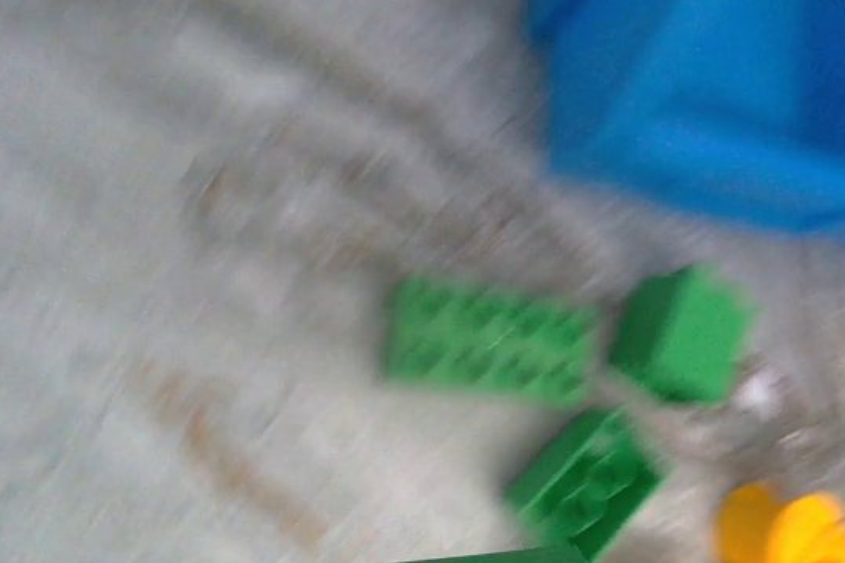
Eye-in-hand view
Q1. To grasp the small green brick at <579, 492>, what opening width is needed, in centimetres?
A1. Something like 4.6 centimetres.

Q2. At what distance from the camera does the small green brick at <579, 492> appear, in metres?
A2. Roughly 0.203 metres.

